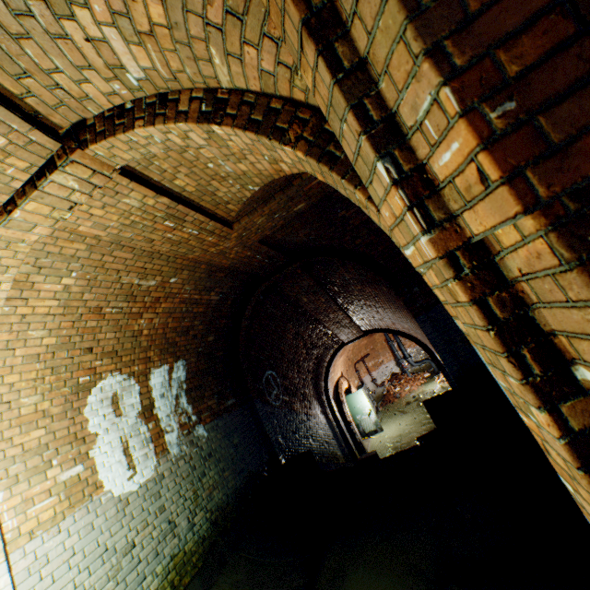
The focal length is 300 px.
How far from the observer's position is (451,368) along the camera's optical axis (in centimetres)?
573

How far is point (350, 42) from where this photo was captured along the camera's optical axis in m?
0.94

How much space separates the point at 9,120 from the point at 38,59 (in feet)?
1.45

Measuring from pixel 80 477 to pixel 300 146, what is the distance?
171 inches

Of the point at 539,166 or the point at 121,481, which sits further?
the point at 121,481

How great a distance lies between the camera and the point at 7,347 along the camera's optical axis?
3053 millimetres

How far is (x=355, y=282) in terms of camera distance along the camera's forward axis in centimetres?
810

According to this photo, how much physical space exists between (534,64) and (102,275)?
423 cm

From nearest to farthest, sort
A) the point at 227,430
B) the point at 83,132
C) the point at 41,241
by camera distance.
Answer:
the point at 83,132
the point at 41,241
the point at 227,430

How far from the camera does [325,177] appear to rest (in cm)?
167

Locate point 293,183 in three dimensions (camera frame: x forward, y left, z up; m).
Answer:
(4.12, 0.02, 1.55)

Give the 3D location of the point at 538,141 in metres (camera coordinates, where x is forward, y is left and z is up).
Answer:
(0.66, -0.54, 0.34)

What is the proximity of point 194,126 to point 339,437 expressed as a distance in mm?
11480

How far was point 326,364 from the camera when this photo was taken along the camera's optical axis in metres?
11.5

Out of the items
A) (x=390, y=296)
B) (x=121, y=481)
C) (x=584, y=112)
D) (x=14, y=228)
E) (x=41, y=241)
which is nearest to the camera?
(x=584, y=112)

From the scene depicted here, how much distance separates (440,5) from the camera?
26.2 inches

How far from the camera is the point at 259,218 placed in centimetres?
442

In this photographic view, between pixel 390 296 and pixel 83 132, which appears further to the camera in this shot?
pixel 390 296

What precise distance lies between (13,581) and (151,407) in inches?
87.6

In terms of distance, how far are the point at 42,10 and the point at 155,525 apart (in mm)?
5182

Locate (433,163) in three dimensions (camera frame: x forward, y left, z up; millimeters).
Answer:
(917, -432, 409)

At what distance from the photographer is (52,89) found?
1851 millimetres

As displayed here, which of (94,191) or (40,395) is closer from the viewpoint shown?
(94,191)
